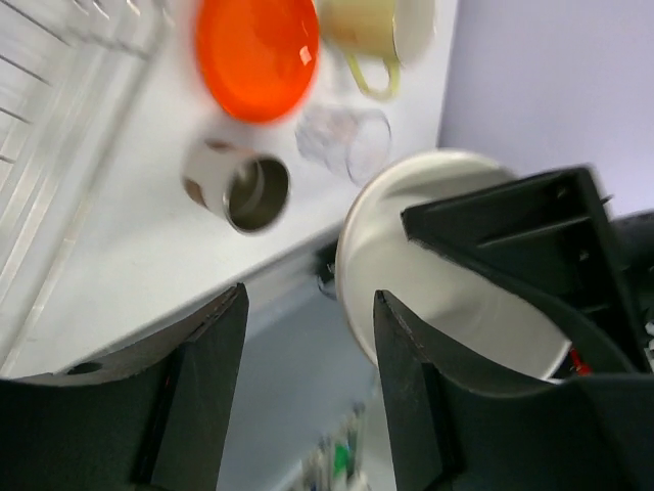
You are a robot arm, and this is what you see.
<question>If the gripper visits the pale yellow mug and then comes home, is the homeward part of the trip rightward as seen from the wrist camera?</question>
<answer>No.</answer>
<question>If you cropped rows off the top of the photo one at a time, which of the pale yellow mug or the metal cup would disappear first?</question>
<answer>The pale yellow mug.</answer>
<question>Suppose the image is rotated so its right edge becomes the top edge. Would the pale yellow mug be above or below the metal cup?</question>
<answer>Above.</answer>
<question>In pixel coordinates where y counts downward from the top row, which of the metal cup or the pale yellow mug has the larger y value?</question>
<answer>The metal cup.</answer>
